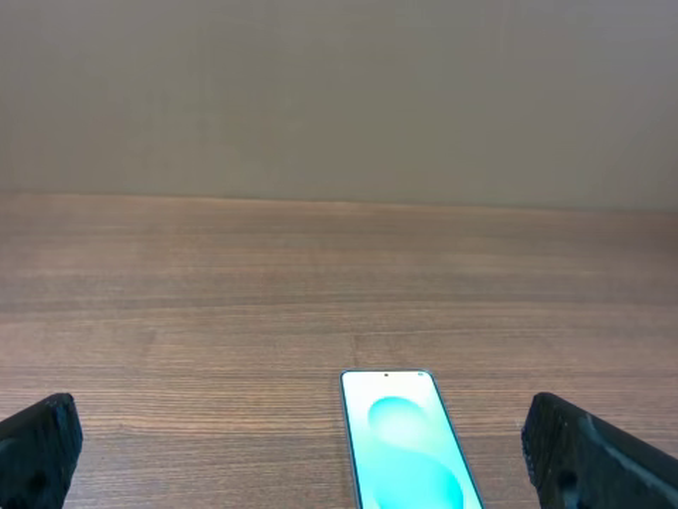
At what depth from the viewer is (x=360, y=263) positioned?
19.43 inches

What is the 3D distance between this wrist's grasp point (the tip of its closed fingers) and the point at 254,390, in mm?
243

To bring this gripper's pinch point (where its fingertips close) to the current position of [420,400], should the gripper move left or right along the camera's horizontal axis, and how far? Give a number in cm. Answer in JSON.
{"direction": "right", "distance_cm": 6.4}

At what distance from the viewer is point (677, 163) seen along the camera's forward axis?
2.209 ft

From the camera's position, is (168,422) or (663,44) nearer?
(168,422)

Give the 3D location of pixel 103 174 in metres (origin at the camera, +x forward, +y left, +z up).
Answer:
(0.574, 0.306, 0.104)

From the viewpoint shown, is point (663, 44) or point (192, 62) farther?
point (663, 44)

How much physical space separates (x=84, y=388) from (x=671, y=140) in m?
0.76

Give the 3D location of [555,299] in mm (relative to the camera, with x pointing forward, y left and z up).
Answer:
(470, -215, -44)

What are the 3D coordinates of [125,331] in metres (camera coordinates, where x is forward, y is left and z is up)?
(0.362, 0.175, -0.063)

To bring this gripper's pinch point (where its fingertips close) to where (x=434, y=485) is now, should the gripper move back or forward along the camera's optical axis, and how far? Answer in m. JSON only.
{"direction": "forward", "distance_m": 0.172}

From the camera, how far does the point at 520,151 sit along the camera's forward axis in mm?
634

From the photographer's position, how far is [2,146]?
1.768ft

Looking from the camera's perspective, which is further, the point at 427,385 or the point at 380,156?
the point at 380,156

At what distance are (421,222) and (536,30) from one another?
0.26m

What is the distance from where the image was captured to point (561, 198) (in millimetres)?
678

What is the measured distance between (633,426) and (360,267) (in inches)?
10.28

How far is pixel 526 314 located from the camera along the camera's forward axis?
440 mm

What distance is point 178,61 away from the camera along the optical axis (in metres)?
0.52

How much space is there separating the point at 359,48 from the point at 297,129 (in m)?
0.12

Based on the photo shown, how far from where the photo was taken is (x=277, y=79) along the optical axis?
54.6 centimetres

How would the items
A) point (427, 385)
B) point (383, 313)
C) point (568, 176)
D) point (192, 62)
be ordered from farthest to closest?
point (568, 176) → point (192, 62) → point (383, 313) → point (427, 385)

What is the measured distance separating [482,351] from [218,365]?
0.706ft

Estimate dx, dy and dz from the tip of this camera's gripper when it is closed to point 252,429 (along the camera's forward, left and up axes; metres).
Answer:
(0.200, 0.049, -0.080)

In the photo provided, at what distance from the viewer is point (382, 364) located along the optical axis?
0.36m

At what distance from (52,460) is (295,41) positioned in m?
0.53

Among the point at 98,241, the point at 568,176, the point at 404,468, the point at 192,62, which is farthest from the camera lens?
the point at 568,176
